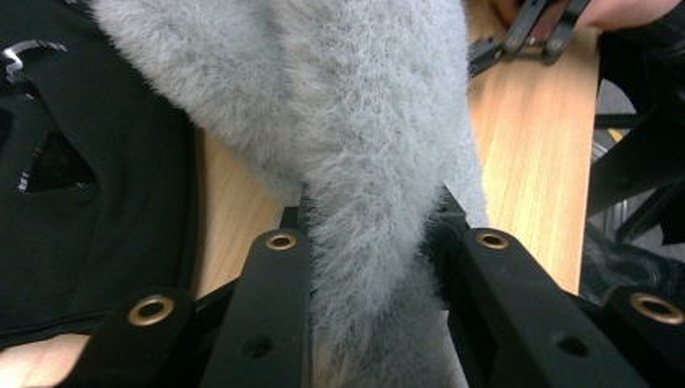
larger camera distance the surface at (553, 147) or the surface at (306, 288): The surface at (553, 147).
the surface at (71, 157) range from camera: 0.138 metres.
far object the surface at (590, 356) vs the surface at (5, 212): The surface at (5, 212).
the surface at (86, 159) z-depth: 0.138 metres.
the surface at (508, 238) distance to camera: 0.076 metres.
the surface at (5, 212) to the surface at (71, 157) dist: 0.028 metres.
